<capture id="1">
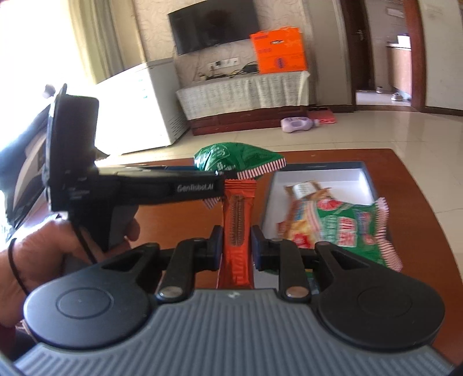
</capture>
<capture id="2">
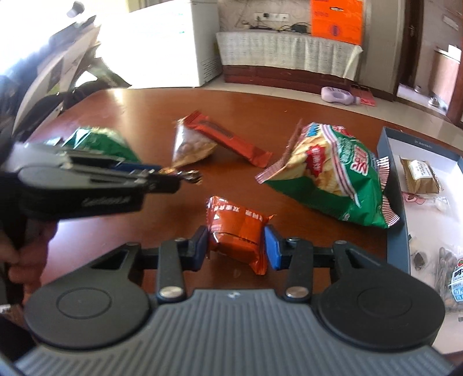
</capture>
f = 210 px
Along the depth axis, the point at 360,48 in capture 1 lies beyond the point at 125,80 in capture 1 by 0.8 meters.
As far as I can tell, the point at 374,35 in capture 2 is 1.3 meters from the camera.
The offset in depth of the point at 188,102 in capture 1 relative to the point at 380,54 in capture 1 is -0.4 meters.
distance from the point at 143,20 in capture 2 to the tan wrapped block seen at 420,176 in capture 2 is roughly 2.2 meters
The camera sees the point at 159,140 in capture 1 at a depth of 2.0 meters.
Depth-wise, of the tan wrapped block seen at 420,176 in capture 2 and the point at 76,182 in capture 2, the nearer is the point at 76,182 in capture 2.
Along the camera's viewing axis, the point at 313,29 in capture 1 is 1.6 meters out.
